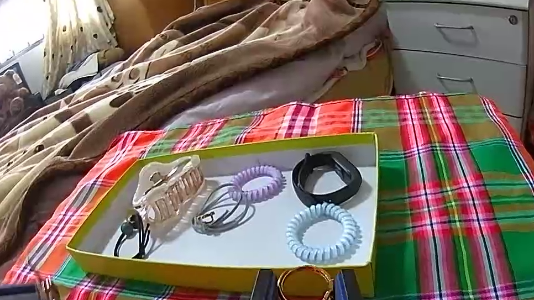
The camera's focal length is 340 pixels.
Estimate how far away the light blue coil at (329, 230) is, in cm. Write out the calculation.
Real size ≈ 5.2 cm
Endpoints: (289, 247), (355, 221)
Apparent size = sqrt((355 - 289)^2 + (247 - 221)^2) = 71 px
Distance from the camera = focal length * real size / apparent size = 340 * 5.2 / 71 = 24.9 cm
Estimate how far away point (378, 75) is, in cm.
91.5
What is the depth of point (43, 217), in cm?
49.8
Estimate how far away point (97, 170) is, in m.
0.465
